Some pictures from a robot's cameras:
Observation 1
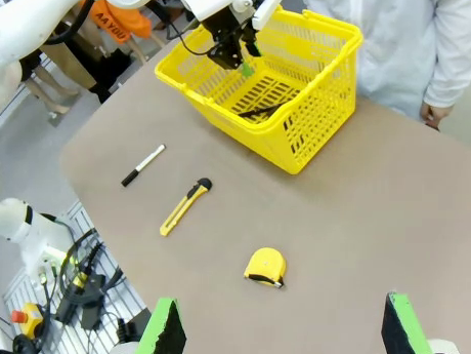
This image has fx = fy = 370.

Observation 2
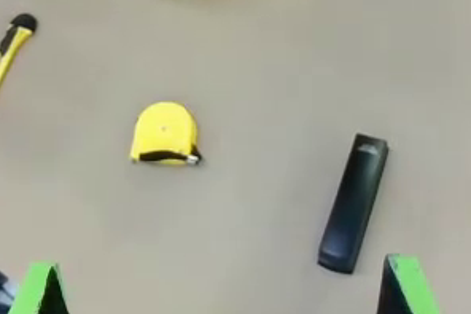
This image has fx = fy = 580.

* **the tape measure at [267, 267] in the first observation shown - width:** 61 mm.
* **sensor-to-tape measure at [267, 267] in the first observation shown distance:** 587 mm.
